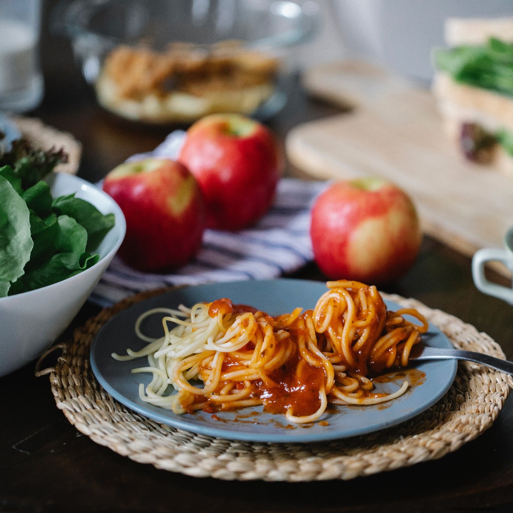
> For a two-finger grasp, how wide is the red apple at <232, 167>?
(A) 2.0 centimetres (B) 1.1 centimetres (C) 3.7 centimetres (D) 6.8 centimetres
(D) 6.8 centimetres
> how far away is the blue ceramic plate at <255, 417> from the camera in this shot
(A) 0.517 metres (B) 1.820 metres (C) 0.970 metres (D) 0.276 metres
(A) 0.517 metres
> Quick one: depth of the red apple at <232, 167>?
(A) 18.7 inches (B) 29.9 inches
(B) 29.9 inches
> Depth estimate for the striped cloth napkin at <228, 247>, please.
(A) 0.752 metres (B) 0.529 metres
(A) 0.752 metres
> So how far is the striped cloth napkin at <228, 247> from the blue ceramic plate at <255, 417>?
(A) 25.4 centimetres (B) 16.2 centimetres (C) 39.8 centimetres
(A) 25.4 centimetres
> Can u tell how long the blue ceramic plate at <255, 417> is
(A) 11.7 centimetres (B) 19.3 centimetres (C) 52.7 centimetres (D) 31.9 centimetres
(B) 19.3 centimetres
